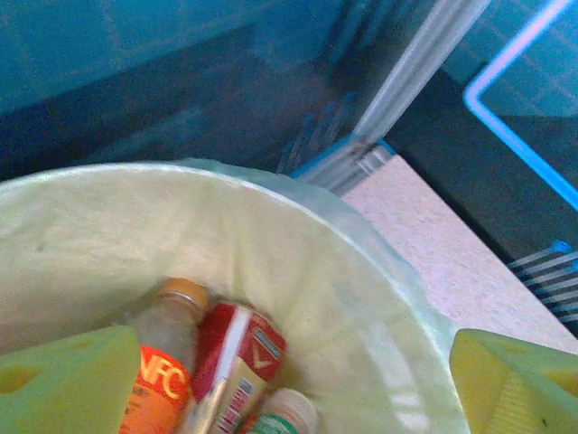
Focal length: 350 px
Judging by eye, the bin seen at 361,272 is 17 centimeters from the camera.
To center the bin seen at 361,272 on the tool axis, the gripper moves 3 centimeters to the right and 3 centimeters down.
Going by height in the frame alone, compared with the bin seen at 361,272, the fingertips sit lower.
